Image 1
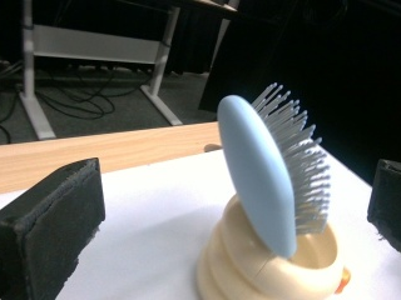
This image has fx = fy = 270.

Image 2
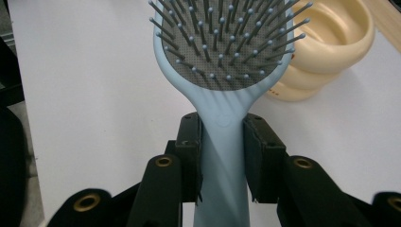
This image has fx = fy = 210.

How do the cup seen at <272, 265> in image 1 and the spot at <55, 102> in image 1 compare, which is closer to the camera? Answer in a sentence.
That's the cup seen at <272, 265> in image 1.
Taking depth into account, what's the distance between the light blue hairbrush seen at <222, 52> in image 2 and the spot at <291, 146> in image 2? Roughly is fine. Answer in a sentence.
It comes to 0.2 metres.
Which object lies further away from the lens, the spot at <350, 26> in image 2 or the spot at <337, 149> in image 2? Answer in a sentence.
The spot at <337, 149> in image 2 sits farther back.
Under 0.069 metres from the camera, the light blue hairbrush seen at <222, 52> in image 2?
no
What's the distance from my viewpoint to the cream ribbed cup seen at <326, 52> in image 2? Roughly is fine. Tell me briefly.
0.2 metres.
